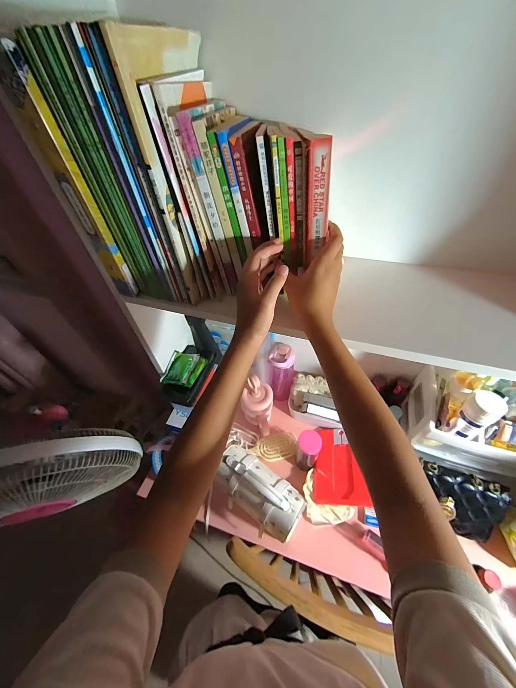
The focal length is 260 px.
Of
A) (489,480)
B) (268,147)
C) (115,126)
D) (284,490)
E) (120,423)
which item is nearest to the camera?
(115,126)

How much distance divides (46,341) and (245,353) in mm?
1489

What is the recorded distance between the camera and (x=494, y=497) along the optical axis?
54.0cm

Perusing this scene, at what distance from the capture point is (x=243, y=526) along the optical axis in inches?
25.52

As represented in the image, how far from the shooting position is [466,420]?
50.8 centimetres

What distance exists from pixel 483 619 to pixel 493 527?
0.56 metres

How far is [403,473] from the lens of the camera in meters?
0.25

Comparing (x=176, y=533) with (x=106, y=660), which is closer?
(x=106, y=660)

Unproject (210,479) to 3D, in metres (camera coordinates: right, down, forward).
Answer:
(-0.061, 0.171, 0.327)

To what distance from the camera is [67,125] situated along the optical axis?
27.6 centimetres

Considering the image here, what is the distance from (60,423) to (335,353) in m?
0.71

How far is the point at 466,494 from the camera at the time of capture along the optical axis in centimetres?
55.6

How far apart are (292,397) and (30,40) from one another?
783mm

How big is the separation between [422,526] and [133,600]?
0.25 m

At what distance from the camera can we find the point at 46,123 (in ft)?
0.90

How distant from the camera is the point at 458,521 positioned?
576 millimetres

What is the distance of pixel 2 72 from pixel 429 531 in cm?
57.5

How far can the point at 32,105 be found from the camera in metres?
0.26

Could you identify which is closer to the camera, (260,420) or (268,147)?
(268,147)

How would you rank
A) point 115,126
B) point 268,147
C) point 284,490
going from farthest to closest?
point 284,490 → point 268,147 → point 115,126

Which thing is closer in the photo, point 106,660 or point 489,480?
point 106,660

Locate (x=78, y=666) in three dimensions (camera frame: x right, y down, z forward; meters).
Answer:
(-0.125, 0.224, 0.180)

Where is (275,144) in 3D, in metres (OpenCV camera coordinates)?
(0.019, -0.222, 0.288)
